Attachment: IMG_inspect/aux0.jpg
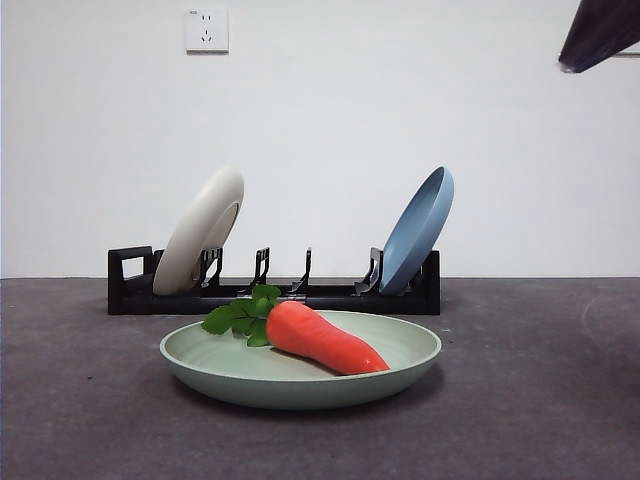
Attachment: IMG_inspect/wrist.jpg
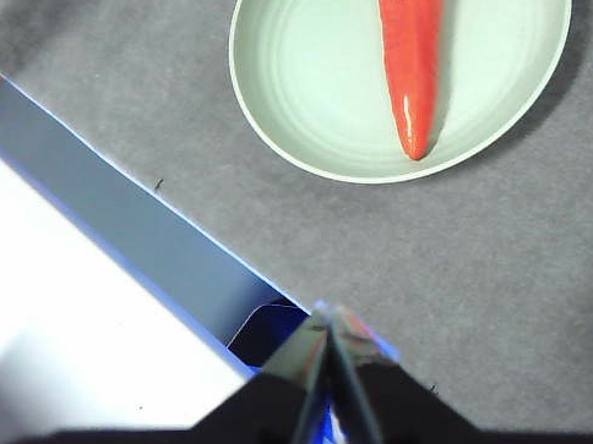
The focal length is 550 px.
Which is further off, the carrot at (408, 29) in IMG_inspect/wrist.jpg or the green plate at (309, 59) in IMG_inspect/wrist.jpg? The green plate
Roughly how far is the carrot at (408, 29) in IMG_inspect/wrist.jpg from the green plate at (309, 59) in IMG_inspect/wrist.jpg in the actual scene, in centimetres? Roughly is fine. 8 cm
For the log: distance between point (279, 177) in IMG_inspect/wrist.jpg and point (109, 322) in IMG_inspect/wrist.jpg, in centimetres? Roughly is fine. 15 cm
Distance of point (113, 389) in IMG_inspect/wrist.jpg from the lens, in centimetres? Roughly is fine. 36 cm
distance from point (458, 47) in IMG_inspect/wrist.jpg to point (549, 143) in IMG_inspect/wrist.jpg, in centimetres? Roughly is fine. 8 cm
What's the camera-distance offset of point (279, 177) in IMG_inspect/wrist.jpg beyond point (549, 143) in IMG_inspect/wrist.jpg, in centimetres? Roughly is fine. 6 cm
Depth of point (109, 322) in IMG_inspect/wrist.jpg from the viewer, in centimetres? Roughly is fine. 37 cm
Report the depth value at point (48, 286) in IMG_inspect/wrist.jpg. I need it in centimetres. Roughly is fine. 40 cm
